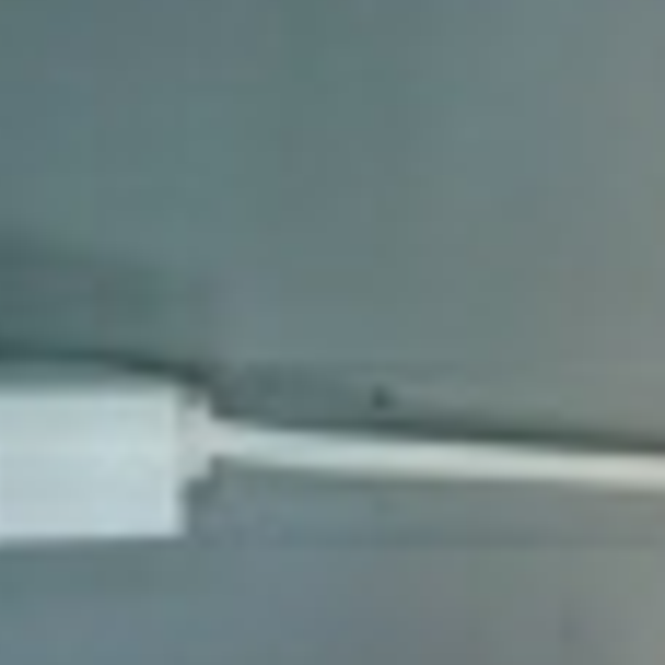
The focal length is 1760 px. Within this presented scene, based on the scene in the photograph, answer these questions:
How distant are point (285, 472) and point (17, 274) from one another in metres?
0.063

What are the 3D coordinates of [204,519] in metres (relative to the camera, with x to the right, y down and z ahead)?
(-0.025, 0.037, 0.352)

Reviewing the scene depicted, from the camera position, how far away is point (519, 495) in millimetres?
347

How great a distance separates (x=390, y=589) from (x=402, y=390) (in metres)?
0.044

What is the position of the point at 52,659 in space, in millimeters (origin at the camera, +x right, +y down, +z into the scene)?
(-57, 67, 363)

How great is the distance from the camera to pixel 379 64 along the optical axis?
1.040 ft

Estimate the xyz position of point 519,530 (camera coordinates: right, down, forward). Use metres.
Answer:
(0.037, 0.040, 0.349)

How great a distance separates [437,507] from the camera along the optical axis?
34.9 cm

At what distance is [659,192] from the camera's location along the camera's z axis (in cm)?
32.1

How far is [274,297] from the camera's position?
33.3 centimetres

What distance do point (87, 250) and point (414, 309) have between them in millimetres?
61

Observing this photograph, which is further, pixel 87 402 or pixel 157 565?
pixel 157 565

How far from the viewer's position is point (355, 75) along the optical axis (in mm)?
318

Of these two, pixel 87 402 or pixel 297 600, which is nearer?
pixel 87 402

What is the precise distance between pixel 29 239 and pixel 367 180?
0.207 ft

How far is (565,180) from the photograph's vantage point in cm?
32.2

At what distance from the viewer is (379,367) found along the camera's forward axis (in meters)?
0.336

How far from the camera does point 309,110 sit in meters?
0.321

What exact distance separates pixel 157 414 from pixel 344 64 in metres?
0.070
